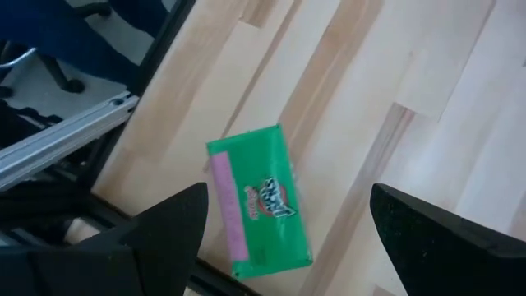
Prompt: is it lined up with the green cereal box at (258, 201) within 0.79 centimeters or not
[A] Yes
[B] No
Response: [B]

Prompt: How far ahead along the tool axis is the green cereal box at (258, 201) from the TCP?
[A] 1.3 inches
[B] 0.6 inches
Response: [B]

